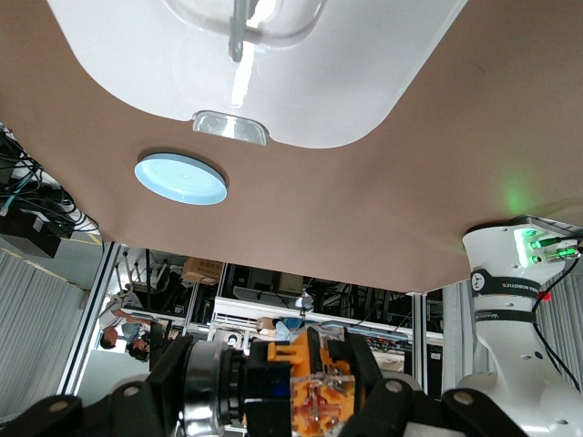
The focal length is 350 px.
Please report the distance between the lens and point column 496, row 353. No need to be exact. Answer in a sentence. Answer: In camera coordinates, point column 496, row 353 has a depth of 67 centimeters.
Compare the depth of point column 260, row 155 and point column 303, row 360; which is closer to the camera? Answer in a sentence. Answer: Of the two, point column 260, row 155 and point column 303, row 360, the one nearest the camera is point column 303, row 360.
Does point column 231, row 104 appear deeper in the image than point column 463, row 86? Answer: No.
